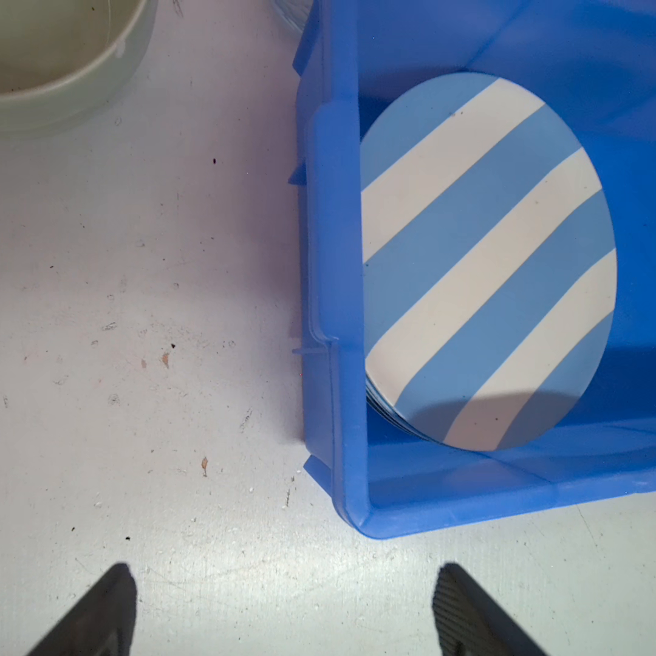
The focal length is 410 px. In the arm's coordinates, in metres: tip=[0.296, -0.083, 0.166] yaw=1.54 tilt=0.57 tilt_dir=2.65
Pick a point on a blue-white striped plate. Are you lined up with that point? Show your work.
Blue-white striped plate: pixel (491, 284)
Where the gripper would land: (210, 460)
Error right in the image ≈ 0.159 m
Error up in the image ≈ 0.097 m
Image right, in the arm's axes = (cos(yaw), sin(yaw)) = (cos(1.54), sin(1.54)) = (0.031, 1.000)
Image up, in the arm's axes = (-sin(yaw), cos(yaw)) = (-1.000, 0.031)
Move = error right · image right + error up · image up = 0.159 · (0.031, 1.000) + 0.097 · (-1.000, 0.031) = (-0.092, 0.162) m
Target = tip + move = (0.296, -0.083) + (-0.092, 0.162) = (0.204, 0.079) m
Length of the move = √((-0.092)² + 0.162²) = 0.186 m
Lined up (within 0.02 m)? 0.186 ≥ 0.02, so no
